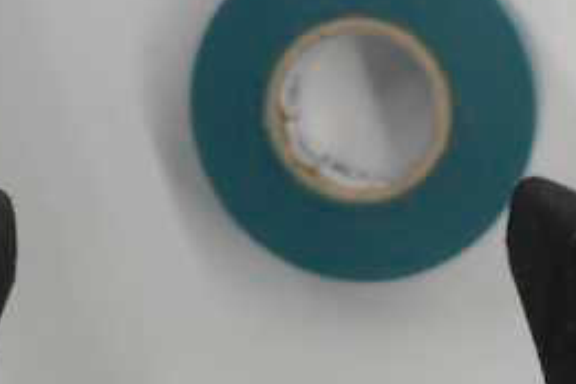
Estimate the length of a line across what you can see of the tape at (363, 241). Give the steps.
Actual size ~ 7.0 cm
Edges: (190, 107), (537, 107)
Apparent size = 537 - 190 = 347 px
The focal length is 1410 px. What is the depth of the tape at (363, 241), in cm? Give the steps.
Depth = focal length * actual size / apparent size = 1410 * 7.0 / 347 = 28.4 cm
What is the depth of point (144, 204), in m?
0.32
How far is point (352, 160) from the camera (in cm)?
28.8
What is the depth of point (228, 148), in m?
0.29
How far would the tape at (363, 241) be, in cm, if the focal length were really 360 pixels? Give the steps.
Depth = focal length * actual size / apparent size = 360 * 7.0 / 347 = 7.3 cm
